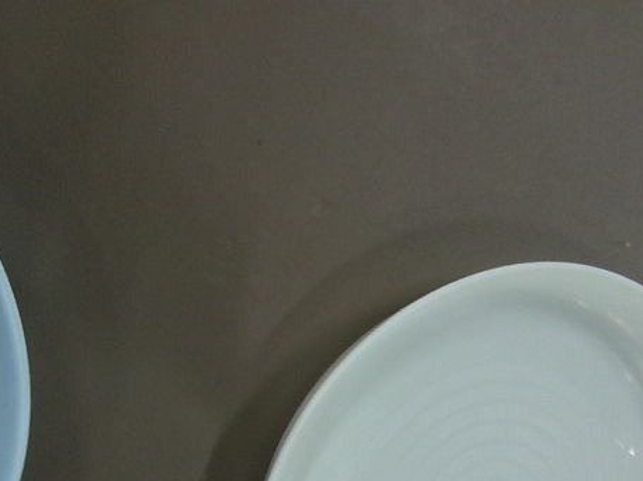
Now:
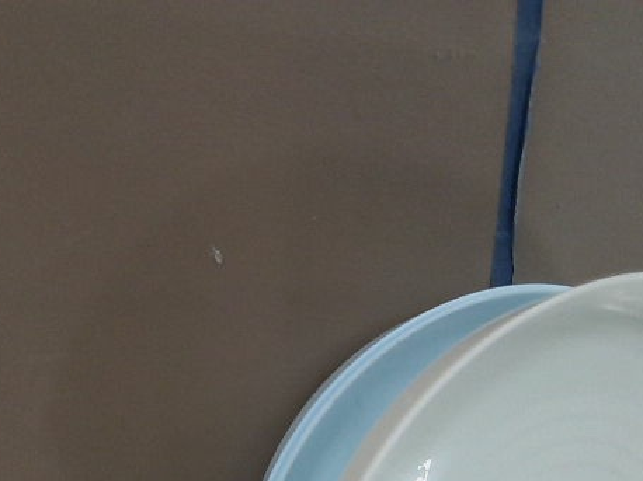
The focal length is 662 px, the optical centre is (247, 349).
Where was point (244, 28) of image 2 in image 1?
out of view
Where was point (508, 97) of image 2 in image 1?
out of view
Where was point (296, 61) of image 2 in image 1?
out of view
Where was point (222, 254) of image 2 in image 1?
out of view
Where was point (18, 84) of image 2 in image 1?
out of view
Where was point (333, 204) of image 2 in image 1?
out of view
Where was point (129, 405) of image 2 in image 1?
out of view
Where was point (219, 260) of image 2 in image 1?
out of view
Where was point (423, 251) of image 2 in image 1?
out of view
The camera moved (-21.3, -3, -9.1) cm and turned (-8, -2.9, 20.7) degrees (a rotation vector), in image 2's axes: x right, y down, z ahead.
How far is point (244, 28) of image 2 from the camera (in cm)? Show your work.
Same point in image 1: out of view, so can't triangulate
Estimated depth ≈ 18.5 cm
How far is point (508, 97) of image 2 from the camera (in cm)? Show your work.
Same point in image 1: out of view, so can't triangulate
Estimated depth ≈ 21.3 cm
